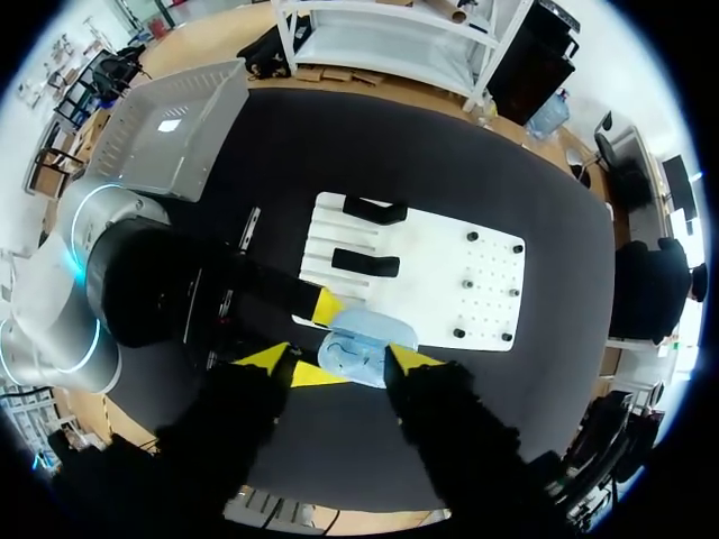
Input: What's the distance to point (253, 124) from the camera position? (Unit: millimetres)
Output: Maybe 300 mm.
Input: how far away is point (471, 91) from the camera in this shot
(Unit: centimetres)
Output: Its depth is about 98.2 cm.
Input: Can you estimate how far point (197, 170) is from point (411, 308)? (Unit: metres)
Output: Looks like 0.328 m.
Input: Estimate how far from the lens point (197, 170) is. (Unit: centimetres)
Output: 25.7 cm, roughly.
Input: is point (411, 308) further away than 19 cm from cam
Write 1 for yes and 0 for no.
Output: 1
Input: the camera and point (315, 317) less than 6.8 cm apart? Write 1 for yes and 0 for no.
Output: 0
